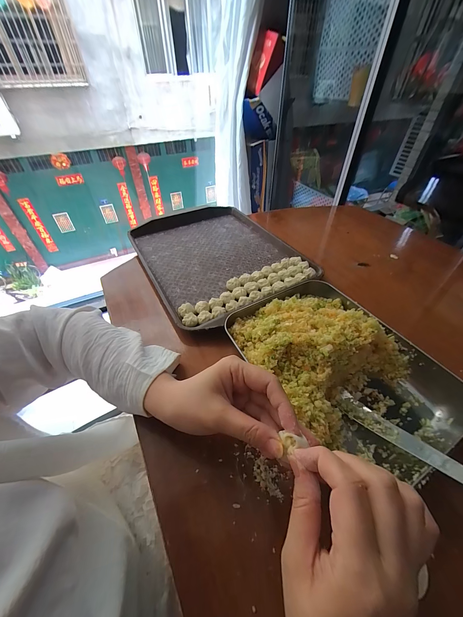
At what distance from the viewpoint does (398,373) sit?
1.032ft

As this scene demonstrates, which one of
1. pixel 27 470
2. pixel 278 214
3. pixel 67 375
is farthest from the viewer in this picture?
pixel 278 214

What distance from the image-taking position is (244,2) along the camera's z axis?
3.404 ft

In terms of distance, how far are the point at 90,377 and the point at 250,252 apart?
1.297 feet

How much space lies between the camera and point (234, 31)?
1.039 m

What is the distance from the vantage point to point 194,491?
0.238m

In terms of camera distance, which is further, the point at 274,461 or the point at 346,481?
the point at 274,461

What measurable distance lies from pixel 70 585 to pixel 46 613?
0.027 metres

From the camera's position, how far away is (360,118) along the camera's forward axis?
754mm

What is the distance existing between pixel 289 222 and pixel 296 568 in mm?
675

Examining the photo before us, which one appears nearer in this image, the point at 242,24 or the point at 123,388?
the point at 123,388

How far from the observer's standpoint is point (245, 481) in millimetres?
241

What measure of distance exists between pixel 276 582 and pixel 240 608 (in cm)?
3.3

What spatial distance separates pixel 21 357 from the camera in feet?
0.917

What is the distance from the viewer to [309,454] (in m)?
0.169

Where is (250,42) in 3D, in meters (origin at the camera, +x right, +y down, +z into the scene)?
(0.082, -1.154, 1.032)

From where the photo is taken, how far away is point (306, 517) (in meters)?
0.159

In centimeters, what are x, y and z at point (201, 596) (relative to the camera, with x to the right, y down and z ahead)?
(-2.4, 22.8, 18.9)

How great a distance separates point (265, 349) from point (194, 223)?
47.6cm

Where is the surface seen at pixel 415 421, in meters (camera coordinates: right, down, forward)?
(0.215, 0.133, 0.279)

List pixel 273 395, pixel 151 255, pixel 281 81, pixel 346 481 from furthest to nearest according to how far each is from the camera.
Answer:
pixel 281 81 → pixel 151 255 → pixel 273 395 → pixel 346 481

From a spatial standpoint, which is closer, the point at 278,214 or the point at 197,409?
the point at 197,409

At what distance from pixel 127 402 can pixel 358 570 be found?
0.758 feet
